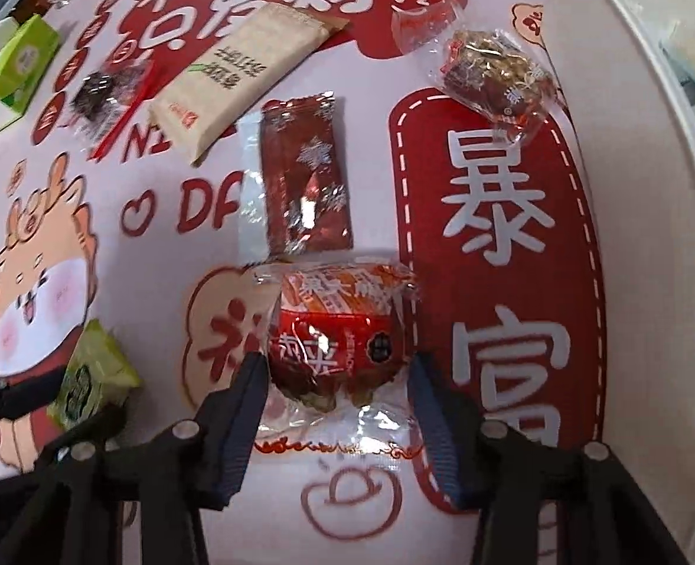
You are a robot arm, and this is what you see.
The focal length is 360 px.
Query: Which object, the surface at (614,125) or the surface at (530,78), has more distance to the camera?
Result: the surface at (530,78)
Query: Tell me the distance from the camera to the surface at (48,377). (in millimeters)
Result: 143 mm
Query: Give me the direct distance from the surface at (356,528) to the surface at (445,413). (in millimeters)
Result: 97 mm
Query: How far into the scene is the surface at (252,224), counting from the camera, in millimeters?
Result: 166 mm
Query: The surface at (252,224) from the surface at (614,125), distance, in millimeters?
Result: 169 mm
Query: Judging from the image, how far is the surface at (530,78) from the surface at (48,377), in millimeters?
Result: 294 mm
